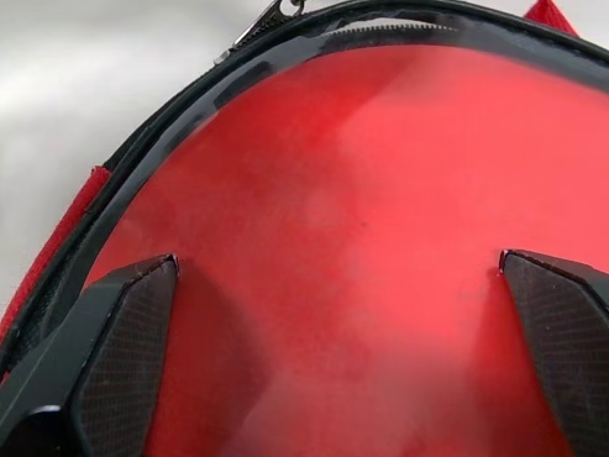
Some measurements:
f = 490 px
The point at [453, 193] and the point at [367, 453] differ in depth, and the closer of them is the point at [367, 453].
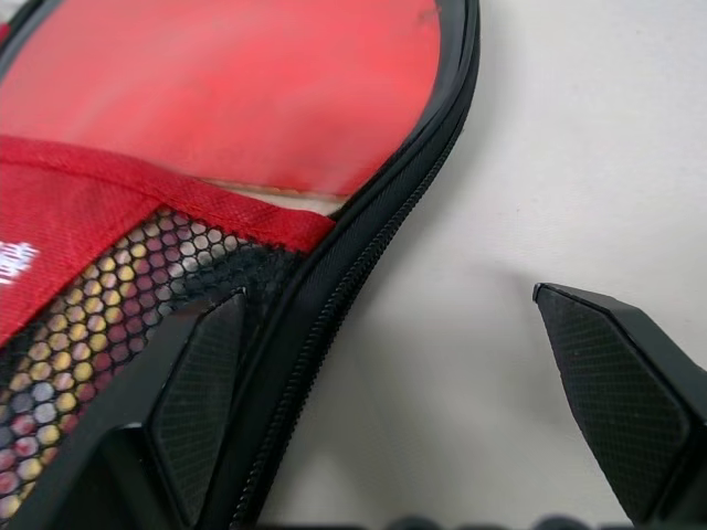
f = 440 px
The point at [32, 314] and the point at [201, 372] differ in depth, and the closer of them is the point at [201, 372].
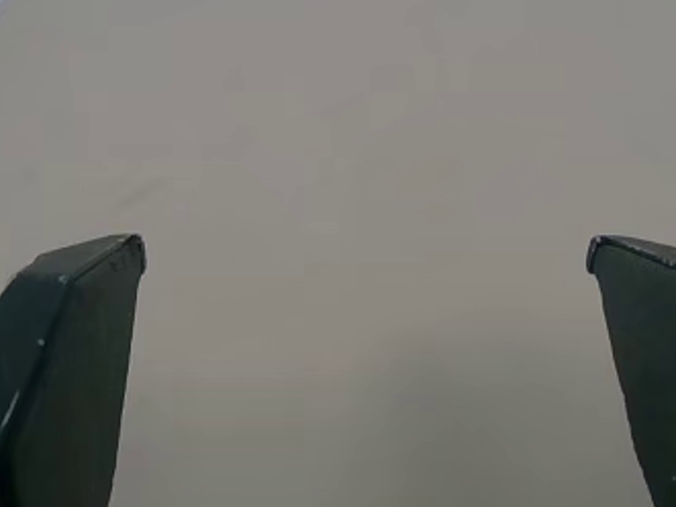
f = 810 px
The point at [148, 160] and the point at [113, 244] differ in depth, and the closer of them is the point at [113, 244].
